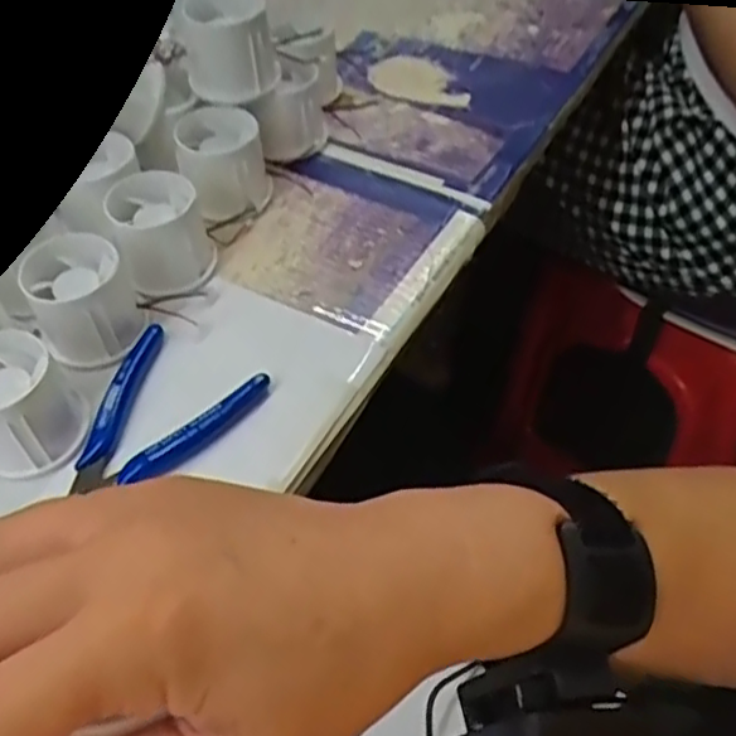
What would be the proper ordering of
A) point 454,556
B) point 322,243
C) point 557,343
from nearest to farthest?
1. point 454,556
2. point 322,243
3. point 557,343

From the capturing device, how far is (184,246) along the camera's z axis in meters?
0.434

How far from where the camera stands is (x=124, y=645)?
15.6cm

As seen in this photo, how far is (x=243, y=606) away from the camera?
6.55 inches

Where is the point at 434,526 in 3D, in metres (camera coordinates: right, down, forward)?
(0.018, 0.043, 0.208)

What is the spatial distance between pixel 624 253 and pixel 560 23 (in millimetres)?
224

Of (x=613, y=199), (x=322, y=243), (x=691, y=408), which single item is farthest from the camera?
(x=691, y=408)

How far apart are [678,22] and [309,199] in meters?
0.430

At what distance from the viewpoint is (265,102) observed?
48.8 centimetres

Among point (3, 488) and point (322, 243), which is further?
point (322, 243)

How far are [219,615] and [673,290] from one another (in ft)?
2.318

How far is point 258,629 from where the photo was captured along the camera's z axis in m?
0.165

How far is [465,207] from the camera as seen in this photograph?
495 mm

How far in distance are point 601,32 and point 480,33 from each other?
9.6 centimetres

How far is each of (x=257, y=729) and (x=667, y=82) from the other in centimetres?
69.0

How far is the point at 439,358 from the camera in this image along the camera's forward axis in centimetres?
118.6

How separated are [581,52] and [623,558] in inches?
19.59

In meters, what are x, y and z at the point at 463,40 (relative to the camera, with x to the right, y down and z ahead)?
(0.077, -0.265, 0.625)

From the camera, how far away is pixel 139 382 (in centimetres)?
40.2

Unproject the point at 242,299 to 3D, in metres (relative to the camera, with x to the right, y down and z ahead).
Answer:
(-0.072, -0.040, 0.444)

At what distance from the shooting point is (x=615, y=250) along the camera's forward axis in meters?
0.750

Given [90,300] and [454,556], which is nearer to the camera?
[454,556]
